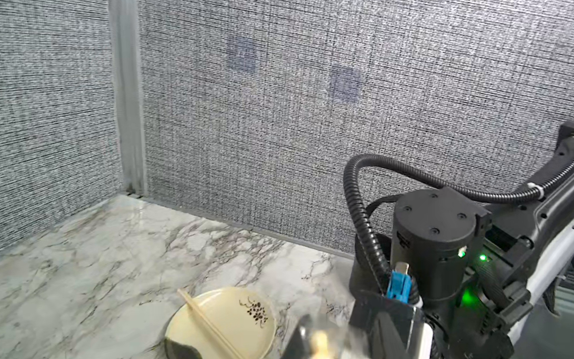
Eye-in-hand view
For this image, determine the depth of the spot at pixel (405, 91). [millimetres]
551 millimetres

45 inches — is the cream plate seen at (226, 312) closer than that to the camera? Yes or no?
yes

